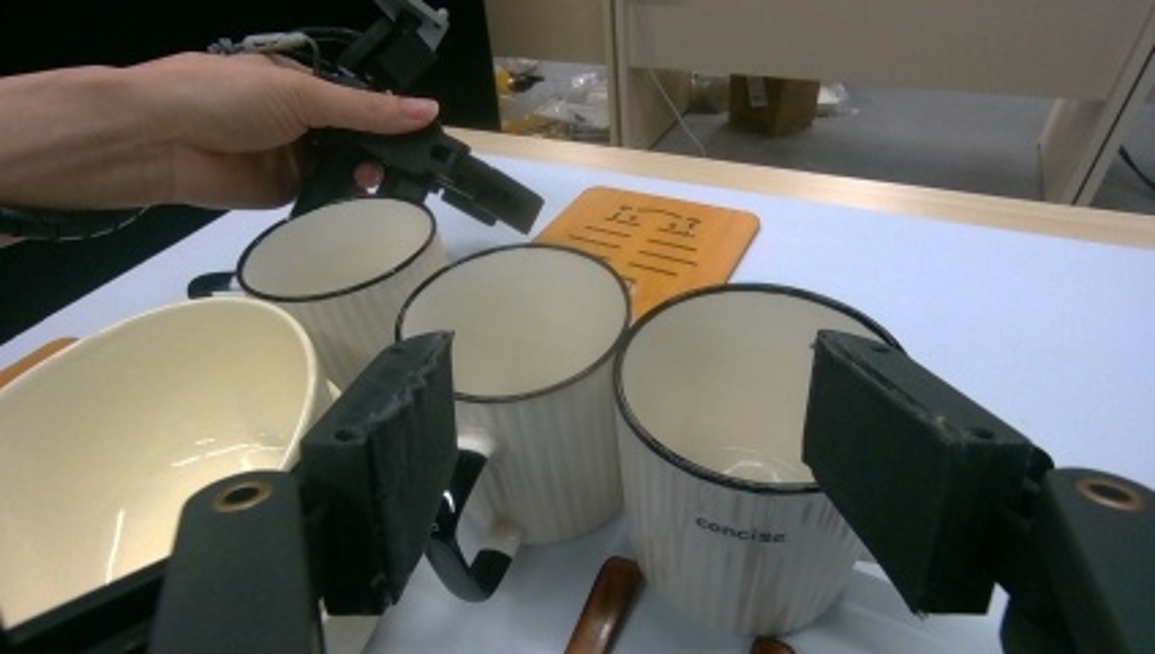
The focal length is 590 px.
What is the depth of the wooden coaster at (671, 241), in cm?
41.1
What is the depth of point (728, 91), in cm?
217.8
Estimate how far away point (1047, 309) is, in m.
0.32
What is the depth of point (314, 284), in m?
0.30
